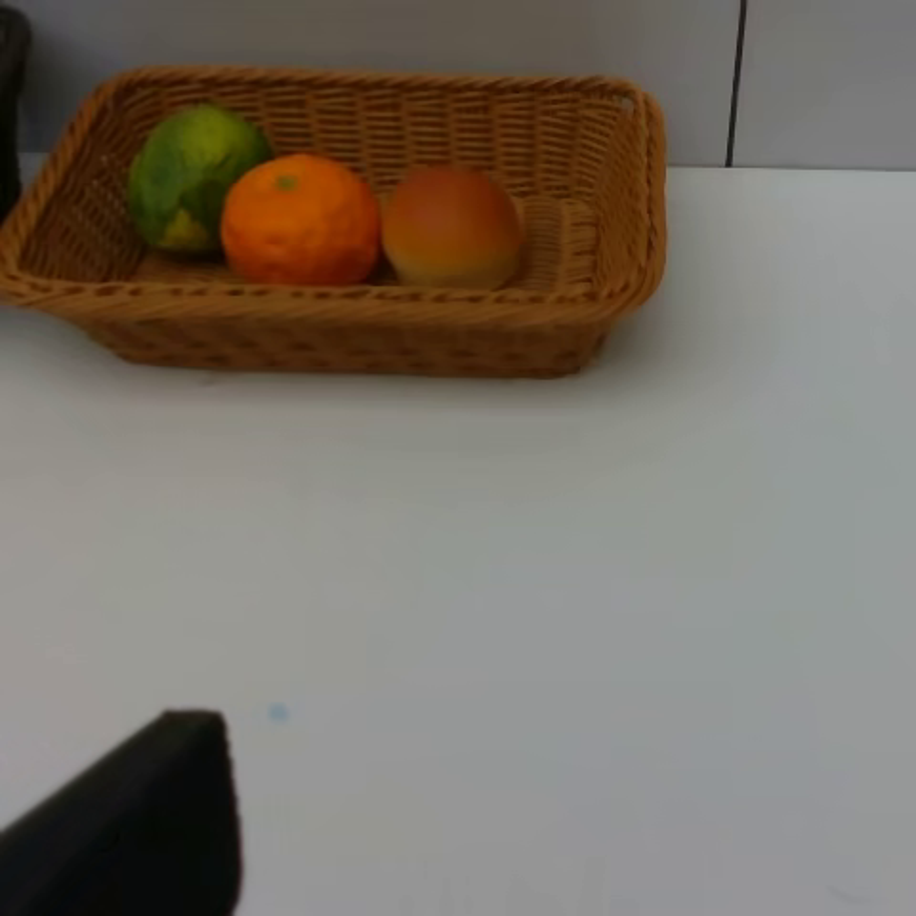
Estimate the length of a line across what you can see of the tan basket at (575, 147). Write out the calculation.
Physical size ~ 29.5 cm
Edge pixels: (16, 211), (665, 231)
Apparent size = sqrt((665 - 16)**2 + (231 - 211)**2) = 649 px
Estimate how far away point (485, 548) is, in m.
0.494
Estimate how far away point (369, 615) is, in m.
0.468
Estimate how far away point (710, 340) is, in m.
0.591
